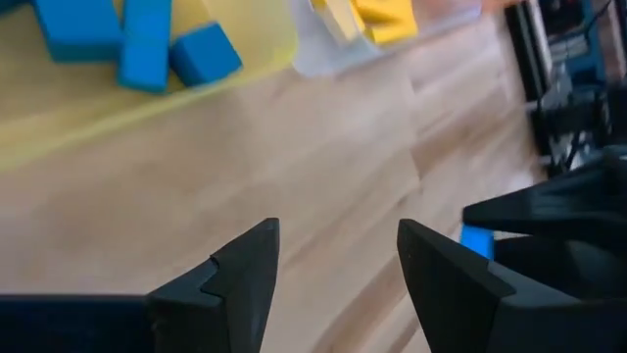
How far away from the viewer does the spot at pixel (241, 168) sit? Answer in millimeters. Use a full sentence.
In camera coordinates, the spot at pixel (241, 168) has a depth of 226 mm.
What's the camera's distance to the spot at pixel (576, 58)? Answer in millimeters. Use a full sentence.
The spot at pixel (576, 58) sits 1261 mm from the camera.
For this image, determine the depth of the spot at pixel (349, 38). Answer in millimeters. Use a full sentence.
The spot at pixel (349, 38) lies at roughly 282 mm from the camera.
